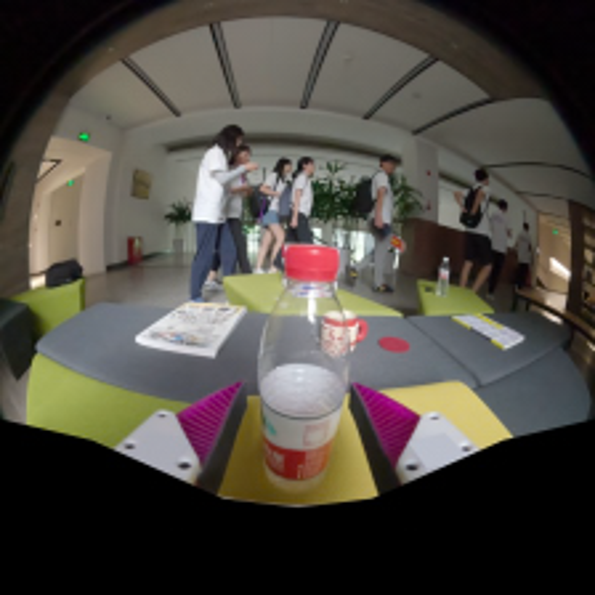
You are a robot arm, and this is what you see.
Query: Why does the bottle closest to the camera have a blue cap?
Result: It doesn't; its cap is red.
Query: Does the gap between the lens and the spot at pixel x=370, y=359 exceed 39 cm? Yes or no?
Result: yes
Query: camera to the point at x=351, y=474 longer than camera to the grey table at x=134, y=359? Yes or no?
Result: no
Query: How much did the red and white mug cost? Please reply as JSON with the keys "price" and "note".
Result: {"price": null, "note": "The photo doesn't show what the mug cost."}
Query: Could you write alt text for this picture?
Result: A bottle stands between the gripper's magenta fingers while people in light tops walk through a bright lobby with plants.
